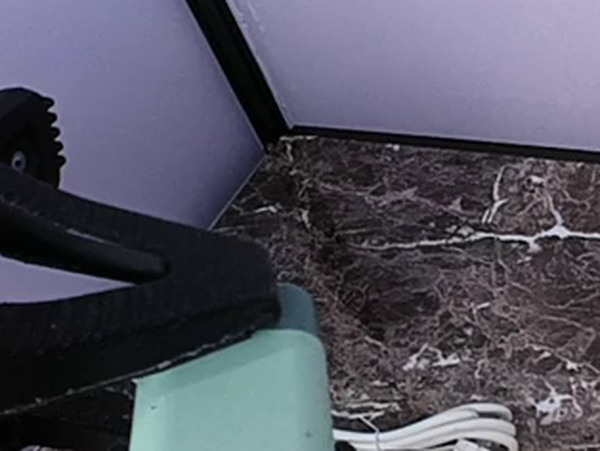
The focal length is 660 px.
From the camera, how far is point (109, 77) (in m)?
0.636

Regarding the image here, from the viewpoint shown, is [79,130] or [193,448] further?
[79,130]

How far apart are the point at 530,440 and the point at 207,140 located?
19.59 inches

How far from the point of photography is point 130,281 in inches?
4.00

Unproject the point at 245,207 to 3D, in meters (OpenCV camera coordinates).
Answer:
(-0.059, -0.020, 0.715)

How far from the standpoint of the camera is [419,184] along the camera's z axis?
0.639 m

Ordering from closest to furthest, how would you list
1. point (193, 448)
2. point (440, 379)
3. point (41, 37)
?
point (193, 448)
point (440, 379)
point (41, 37)

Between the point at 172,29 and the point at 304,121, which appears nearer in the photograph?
the point at 172,29

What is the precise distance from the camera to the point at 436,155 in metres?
0.658

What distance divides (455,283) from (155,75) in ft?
1.252

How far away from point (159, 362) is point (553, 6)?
0.523 metres

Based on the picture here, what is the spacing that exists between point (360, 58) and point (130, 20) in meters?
0.245

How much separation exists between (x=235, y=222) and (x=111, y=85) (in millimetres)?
196

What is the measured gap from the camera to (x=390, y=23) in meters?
0.616

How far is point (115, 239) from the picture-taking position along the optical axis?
0.099 meters

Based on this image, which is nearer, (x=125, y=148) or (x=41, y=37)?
(x=41, y=37)

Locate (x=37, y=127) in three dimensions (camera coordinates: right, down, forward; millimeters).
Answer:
(-76, -27, 177)

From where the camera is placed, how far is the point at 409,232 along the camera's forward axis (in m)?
0.602

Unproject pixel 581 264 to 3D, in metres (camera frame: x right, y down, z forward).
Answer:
(0.230, 0.036, 0.505)

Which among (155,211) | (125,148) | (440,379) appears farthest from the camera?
(155,211)

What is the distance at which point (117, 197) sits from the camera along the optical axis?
66.8 centimetres

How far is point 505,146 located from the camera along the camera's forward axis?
2.060 ft
